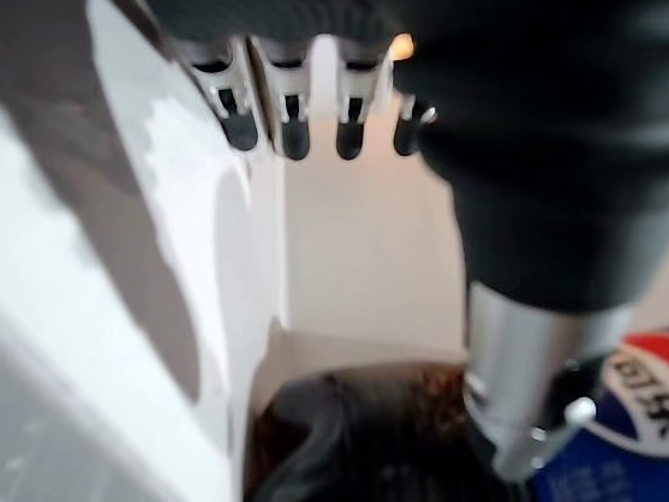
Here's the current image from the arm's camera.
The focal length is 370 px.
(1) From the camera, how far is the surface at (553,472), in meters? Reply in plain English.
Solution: The distance from the camera to the surface at (553,472) is 0.118 m.
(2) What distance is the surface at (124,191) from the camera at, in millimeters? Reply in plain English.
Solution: In camera coordinates, the surface at (124,191) has a depth of 85 mm.
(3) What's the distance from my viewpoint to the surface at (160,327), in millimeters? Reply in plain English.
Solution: The surface at (160,327) has a depth from the camera of 95 mm.
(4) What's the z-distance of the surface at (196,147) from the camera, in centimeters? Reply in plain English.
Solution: The depth of the surface at (196,147) is 14.0 cm.
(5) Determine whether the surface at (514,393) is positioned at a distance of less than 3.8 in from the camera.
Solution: Yes
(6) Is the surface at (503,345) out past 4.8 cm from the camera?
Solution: Yes
